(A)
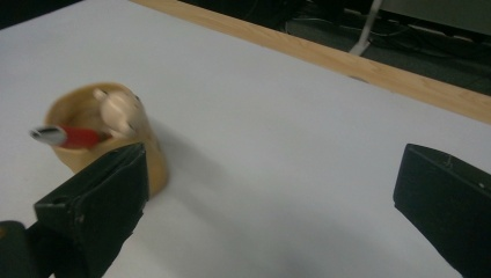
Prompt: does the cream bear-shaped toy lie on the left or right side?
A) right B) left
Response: B

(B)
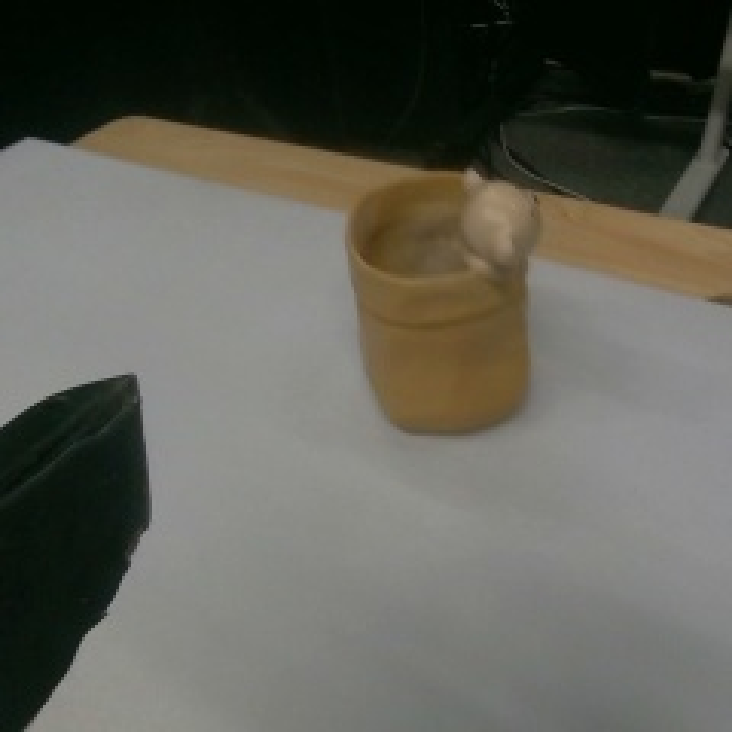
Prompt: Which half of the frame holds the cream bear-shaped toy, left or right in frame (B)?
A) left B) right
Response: B

